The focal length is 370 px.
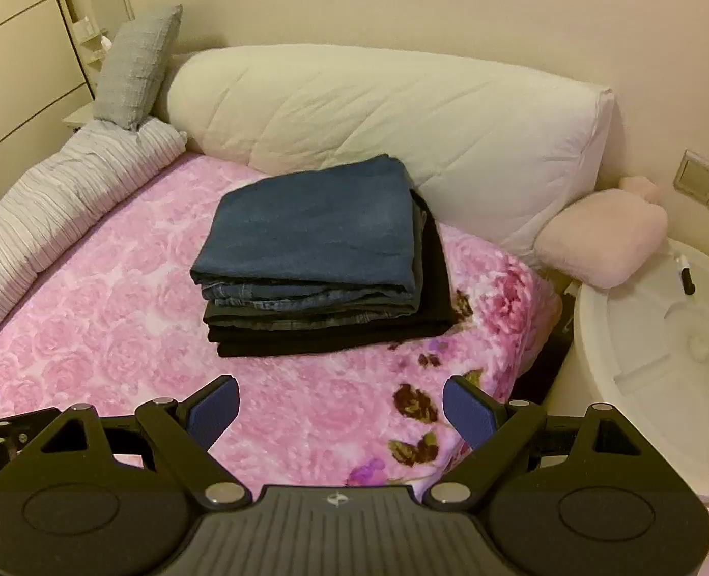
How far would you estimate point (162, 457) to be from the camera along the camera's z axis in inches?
2.55

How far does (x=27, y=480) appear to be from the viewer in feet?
0.143

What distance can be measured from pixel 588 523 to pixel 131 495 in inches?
2.95

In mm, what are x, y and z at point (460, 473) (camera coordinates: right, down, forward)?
(20, 34, 63)

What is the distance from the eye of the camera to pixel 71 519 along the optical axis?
39mm

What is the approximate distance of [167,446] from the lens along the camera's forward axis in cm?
6.8

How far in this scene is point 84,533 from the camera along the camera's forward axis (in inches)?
1.47

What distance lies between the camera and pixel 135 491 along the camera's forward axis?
0.050 m

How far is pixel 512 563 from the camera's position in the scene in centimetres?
4.0

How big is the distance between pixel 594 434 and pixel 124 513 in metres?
0.095

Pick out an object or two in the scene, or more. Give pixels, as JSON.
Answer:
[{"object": "pink cushion", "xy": [602, 240]}, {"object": "white round side table", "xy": [657, 358]}]

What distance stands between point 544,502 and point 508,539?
1.1cm

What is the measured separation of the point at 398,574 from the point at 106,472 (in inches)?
2.09

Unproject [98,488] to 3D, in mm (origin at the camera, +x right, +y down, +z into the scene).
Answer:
(-44, 35, 48)

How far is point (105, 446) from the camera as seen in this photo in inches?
2.40
